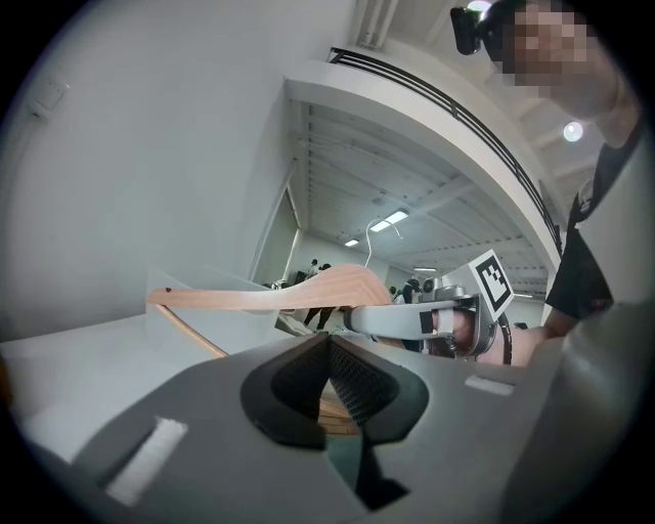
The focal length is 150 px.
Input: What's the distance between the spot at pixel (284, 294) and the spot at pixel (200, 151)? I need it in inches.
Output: about 33.9 inches
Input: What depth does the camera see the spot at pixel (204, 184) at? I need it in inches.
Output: about 25.1 inches
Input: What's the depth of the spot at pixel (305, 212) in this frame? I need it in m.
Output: about 4.283 meters
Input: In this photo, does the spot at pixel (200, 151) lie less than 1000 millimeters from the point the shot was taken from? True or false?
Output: true
